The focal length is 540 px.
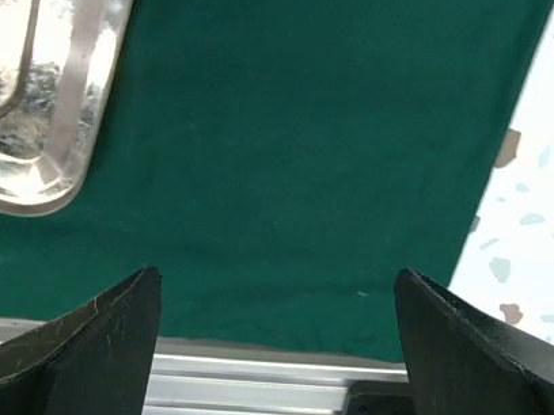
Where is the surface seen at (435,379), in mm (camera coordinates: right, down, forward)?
(33, 36, 109)

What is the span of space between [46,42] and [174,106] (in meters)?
0.058

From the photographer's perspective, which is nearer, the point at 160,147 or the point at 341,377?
the point at 160,147

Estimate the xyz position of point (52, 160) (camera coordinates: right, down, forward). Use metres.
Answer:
(-0.105, -0.022, 0.250)

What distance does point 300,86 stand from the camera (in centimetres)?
23.6

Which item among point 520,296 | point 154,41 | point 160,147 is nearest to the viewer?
point 154,41

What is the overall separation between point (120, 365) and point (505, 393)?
0.075 metres

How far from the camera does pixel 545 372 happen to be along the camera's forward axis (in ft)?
0.248

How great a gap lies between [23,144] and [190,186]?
0.258 feet

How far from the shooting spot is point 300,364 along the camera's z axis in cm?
32.7

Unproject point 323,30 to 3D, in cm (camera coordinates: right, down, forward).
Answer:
(2.0, -7.4, 22.5)

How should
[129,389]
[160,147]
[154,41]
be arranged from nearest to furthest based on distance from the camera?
1. [129,389]
2. [154,41]
3. [160,147]

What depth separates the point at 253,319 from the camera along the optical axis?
0.302m

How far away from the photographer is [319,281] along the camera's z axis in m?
0.289

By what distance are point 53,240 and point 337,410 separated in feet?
0.680

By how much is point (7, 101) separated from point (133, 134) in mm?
56

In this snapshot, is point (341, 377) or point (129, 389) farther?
point (341, 377)

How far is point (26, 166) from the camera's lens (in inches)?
9.90

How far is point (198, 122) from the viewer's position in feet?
0.800

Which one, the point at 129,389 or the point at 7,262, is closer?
the point at 129,389

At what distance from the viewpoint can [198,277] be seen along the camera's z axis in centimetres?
28.5

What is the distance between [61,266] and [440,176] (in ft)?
0.650

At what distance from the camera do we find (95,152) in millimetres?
250
